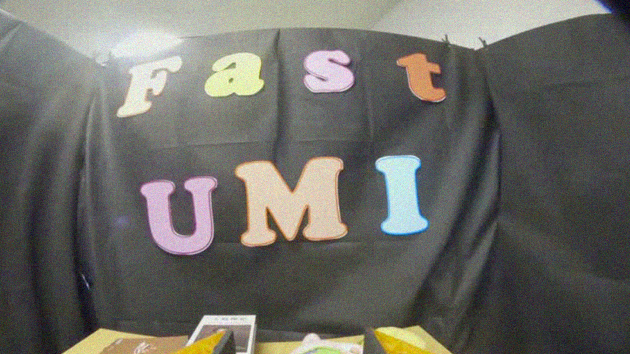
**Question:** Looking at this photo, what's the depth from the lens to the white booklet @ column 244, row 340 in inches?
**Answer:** 21.7 inches

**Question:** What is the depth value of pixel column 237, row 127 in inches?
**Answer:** 40.9 inches

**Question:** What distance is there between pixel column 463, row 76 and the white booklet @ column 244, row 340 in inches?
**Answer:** 60.6 inches

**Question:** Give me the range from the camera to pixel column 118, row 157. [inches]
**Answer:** 38.2 inches

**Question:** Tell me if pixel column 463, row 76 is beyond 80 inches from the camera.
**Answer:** No

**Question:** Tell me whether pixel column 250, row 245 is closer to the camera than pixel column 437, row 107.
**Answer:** Yes

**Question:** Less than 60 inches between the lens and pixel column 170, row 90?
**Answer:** Yes

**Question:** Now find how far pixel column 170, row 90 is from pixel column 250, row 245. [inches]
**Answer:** 33.8 inches

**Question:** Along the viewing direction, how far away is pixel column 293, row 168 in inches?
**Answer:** 39.8 inches

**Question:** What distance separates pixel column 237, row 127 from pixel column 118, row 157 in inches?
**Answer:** 21.4 inches

